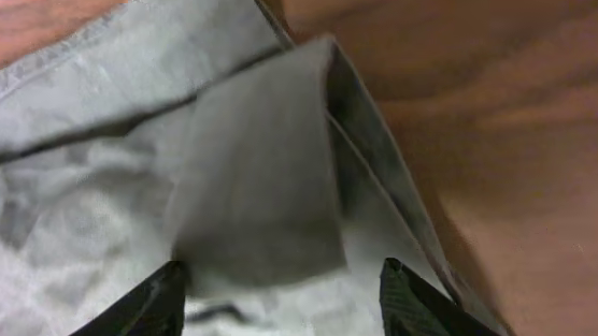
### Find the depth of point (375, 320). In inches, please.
5.2

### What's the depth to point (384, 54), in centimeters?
13.5

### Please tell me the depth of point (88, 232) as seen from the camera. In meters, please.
0.141

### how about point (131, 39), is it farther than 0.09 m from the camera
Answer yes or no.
yes

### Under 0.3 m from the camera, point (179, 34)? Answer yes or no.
yes

